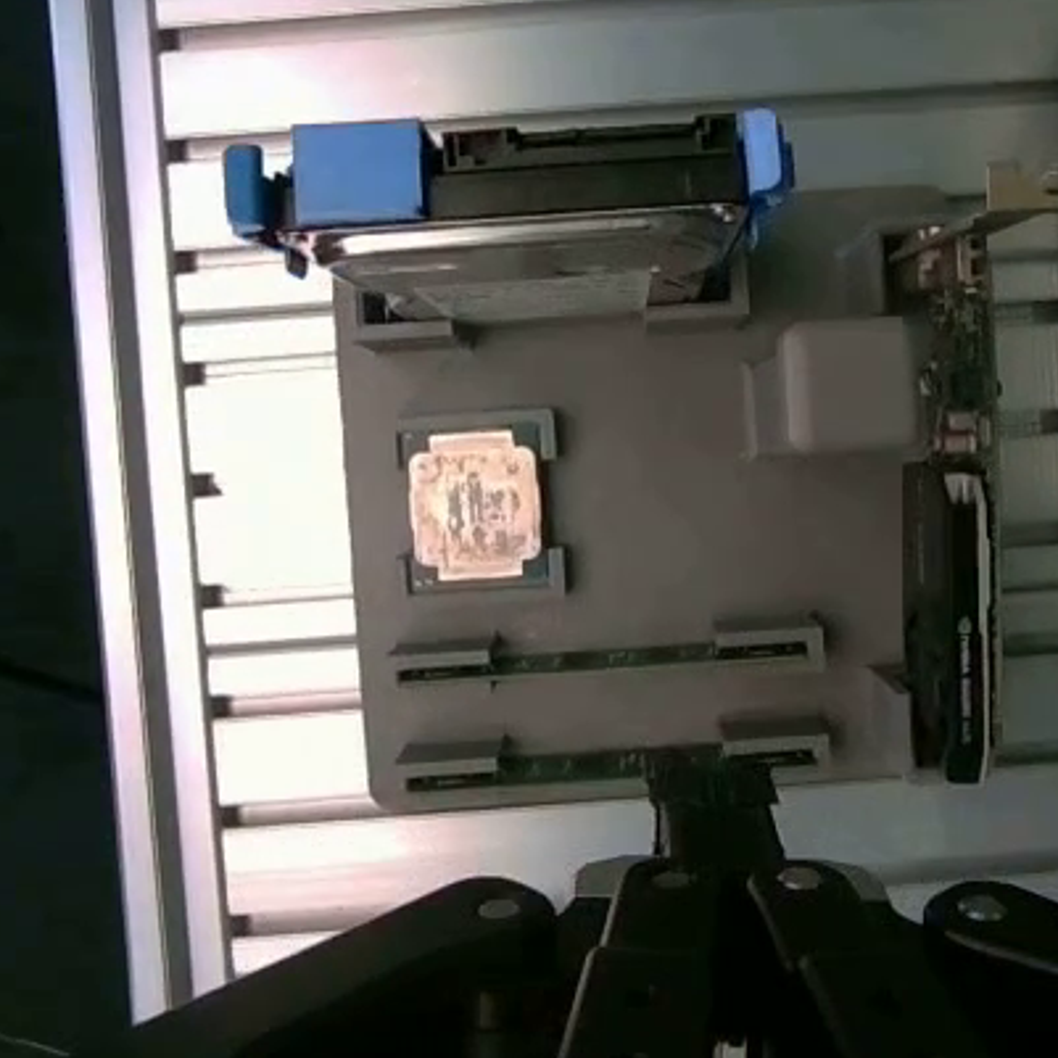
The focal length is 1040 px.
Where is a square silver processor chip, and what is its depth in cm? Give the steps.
Position in the image: (476, 499)
Endpoints: (471, 434), (479, 579)
Size in pixels = sqrt((479 - 471)^2 + (579 - 434)^2) = 145 px
True size ≈ 4.9 cm
Depth = focal length * true size / size in pixels = 1040 * 4.9 / 145 = 35.1 cm
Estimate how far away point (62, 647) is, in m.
1.18
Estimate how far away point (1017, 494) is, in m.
0.37
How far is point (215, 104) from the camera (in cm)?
36.8
